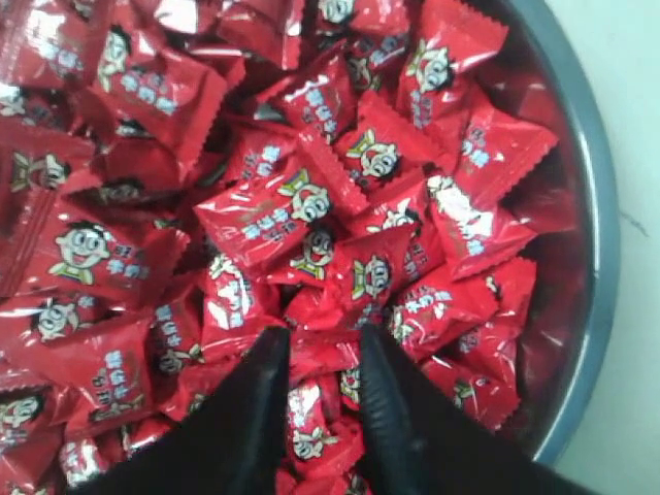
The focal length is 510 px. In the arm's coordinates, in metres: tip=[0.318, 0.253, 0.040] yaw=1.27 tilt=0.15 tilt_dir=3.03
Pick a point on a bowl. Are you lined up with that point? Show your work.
Bowl: pixel (541, 87)
Going straight down, the gripper lands at: (327, 315)
Error right in the image ~ 0.055 m
Error up in the image ~ 0.065 m
Image right, in the arm's axes = (cos(yaw), sin(yaw)) = (cos(1.27), sin(1.27)) = (0.296, 0.955)
Image up, in the arm's axes = (-sin(yaw), cos(yaw)) = (-0.955, 0.296)
Move = error right * image right + error up * image up = 0.055 * (0.296, 0.955) + 0.065 * (-0.955, 0.296) = (-0.046, 0.072) m
Goal = tip + move = (0.318, 0.253) + (-0.046, 0.072) = (0.272, 0.325) m
Distance to move = sqrt((-0.046)**2 + 0.072**2) = 0.085 m
Lined up (within 0.02 m)? 0.085 >= 0.02, so no
